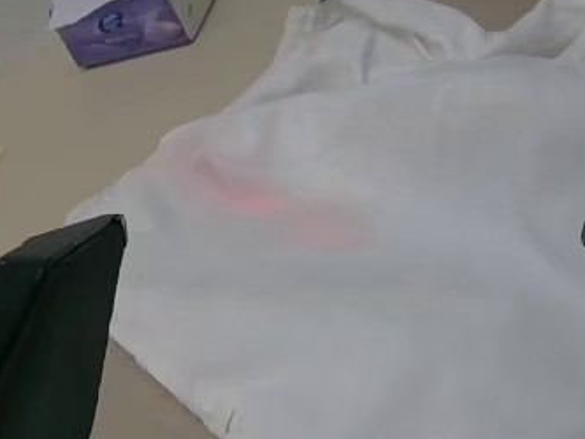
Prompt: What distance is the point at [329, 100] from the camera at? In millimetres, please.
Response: Around 383 millimetres.

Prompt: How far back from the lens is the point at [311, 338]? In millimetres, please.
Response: Somewhere near 276 millimetres.

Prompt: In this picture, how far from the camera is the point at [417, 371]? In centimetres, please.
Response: It's 25.0 centimetres away.

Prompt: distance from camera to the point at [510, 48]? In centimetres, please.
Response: Somewhere near 37.1 centimetres.

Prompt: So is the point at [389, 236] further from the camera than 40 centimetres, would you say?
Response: Nope.

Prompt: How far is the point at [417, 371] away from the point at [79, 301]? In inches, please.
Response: Estimated: 7.3 inches.

